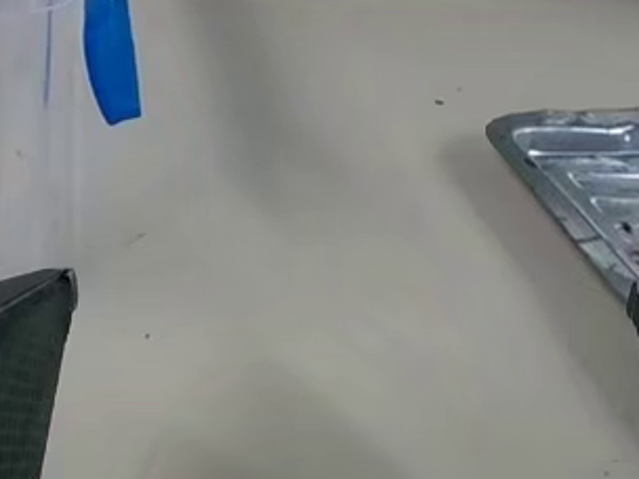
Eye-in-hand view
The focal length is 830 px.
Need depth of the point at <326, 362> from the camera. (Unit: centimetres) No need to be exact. ~16 cm
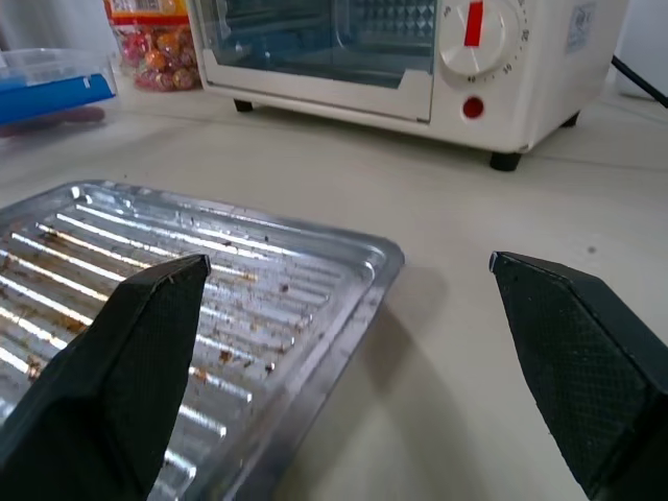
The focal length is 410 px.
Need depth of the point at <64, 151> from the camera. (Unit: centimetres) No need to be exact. ~36 cm
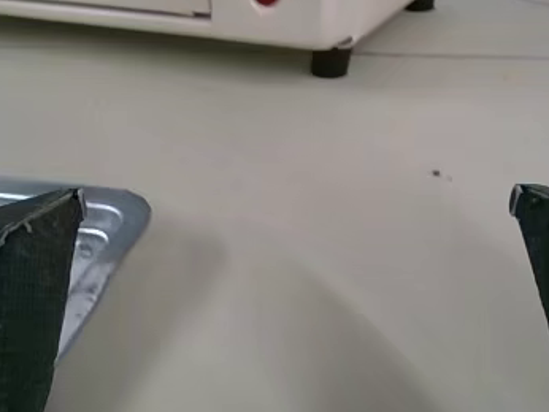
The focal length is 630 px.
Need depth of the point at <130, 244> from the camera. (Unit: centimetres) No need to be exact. ~15 cm
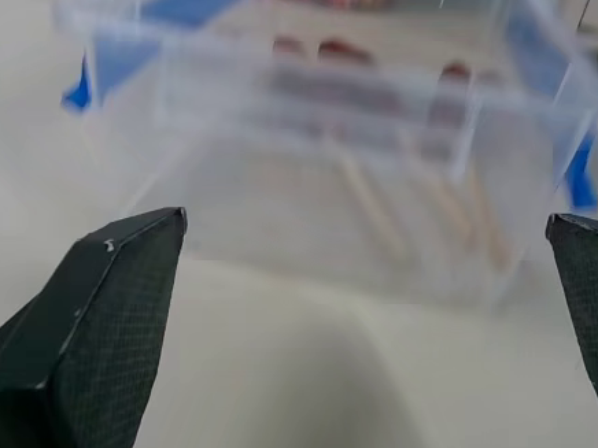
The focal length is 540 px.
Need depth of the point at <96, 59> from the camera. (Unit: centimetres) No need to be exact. ~14 cm
